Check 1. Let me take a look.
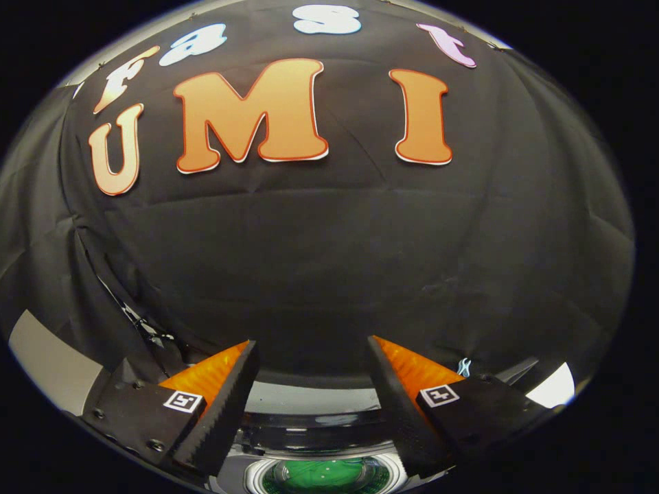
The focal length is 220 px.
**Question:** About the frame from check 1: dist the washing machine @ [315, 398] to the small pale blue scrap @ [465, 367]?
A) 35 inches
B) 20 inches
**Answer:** A)

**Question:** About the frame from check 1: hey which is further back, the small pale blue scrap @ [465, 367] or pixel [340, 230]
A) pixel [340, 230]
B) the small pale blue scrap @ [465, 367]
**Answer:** B)

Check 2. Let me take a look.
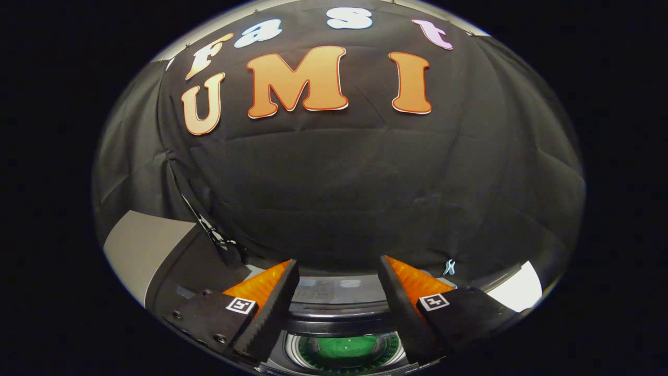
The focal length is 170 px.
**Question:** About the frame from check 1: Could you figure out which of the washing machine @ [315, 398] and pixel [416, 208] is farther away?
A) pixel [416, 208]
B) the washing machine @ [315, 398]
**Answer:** B)

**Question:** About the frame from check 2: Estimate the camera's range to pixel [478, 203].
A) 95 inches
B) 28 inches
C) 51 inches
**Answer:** B)

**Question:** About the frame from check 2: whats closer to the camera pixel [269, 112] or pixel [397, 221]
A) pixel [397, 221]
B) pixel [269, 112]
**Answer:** B)

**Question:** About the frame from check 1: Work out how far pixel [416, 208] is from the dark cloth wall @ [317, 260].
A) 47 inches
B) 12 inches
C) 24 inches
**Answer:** B)

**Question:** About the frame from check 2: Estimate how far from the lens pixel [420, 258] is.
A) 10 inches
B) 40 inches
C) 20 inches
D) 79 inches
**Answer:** B)

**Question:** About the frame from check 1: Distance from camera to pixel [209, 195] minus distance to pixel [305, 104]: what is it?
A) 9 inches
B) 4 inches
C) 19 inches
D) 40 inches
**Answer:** B)

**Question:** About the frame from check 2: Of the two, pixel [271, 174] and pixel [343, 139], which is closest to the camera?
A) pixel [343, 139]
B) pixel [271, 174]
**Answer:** A)

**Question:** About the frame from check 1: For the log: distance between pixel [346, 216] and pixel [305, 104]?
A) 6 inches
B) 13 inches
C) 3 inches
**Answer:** B)

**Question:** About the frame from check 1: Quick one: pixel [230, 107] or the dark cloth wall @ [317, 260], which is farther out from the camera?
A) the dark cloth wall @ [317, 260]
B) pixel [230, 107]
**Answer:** A)

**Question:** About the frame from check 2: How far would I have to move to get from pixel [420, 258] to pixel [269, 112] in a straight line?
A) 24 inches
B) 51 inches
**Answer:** B)

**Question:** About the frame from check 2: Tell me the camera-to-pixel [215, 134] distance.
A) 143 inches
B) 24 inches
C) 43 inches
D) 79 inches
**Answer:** B)

